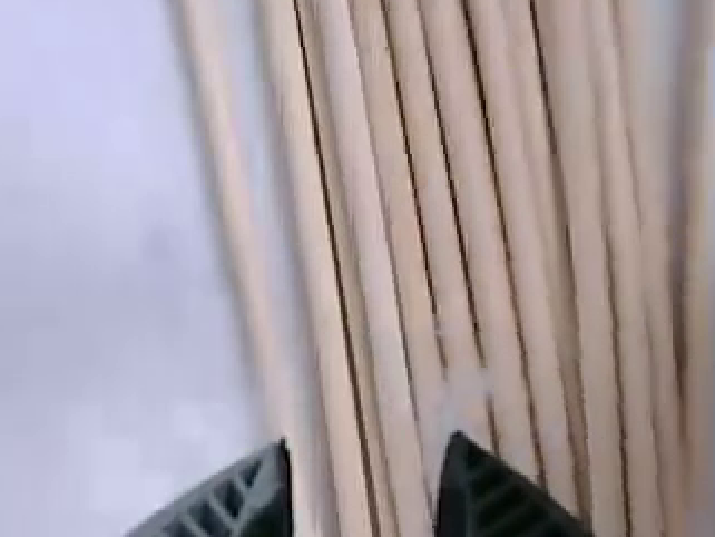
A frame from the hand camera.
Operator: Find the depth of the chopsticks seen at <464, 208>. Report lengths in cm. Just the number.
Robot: 18.8
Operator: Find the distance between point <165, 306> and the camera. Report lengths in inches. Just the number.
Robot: 7.6
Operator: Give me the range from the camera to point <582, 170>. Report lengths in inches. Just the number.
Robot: 7.4
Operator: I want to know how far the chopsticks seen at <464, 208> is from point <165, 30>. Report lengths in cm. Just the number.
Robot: 6.6
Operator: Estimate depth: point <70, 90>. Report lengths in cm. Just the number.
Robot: 19.3
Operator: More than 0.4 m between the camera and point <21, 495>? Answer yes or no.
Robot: No.
